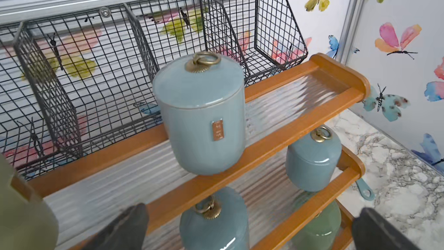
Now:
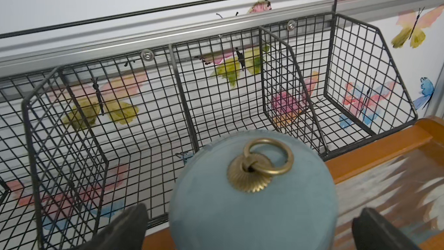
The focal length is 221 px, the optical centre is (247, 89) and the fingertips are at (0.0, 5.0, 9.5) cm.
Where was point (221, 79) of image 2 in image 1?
[170, 34]
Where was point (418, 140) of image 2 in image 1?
[309, 68]
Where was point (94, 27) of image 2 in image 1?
out of view
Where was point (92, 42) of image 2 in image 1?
[51, 0]
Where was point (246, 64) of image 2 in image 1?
[190, 22]
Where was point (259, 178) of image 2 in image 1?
[203, 67]
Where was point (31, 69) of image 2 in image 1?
out of view
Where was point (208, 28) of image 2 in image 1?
out of view
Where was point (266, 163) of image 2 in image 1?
[206, 59]
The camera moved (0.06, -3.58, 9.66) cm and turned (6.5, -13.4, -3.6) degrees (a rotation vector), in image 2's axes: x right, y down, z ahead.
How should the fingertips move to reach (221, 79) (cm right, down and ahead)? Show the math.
In image 1: (170, 34)
Lens distortion: small, but non-square pixels can throw off triangulation
Depth ≈ 33.4 cm
Right of the camera = (x - centre x) · depth / focal length = (221 - 247) · 33.4 / 221 = -3.9 cm
Down from the camera = (y - centre y) · depth / focal length = (79 - 89) · 33.4 / 221 = -1.5 cm
Offset = (right, down, depth) - fingertips = (-3.9, -1.5, 33.4) - (0.0, 5.0, 9.5) = (-3.9, -6.5, 23.9) cm
Would the fingertips close on that exact spot? no
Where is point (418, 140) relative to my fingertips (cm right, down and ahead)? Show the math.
In image 1: (309, 68)
Lens distortion: small
Without the rotation = (309, 68) rotated by (-6.5, 13.4, 3.6) degrees = (370, 98)
Disparity in x = 370 - 418 = -48 px
Pixels from centre = 370 - 247 = 123 px
Depth = (focal length · move right - pixels from centre · move ahead) / disparity = (221 · 0.06 - 123 · 9.66) / (-48) = (13.26 - 1188.18) / (-48) = -1174.92 / (-48) = 24.5 cm
Right of the camera ≈ 18.9 cm
Down from the camera ≈ 5.2 cm
Offset = (right, down, depth) - fingertips = (18.9, 5.2, 24.5) - (0.0, 5.0, 9.5) = (18.9, 0.2, 15.0) cm
Would the fingertips close on that exact spot? no
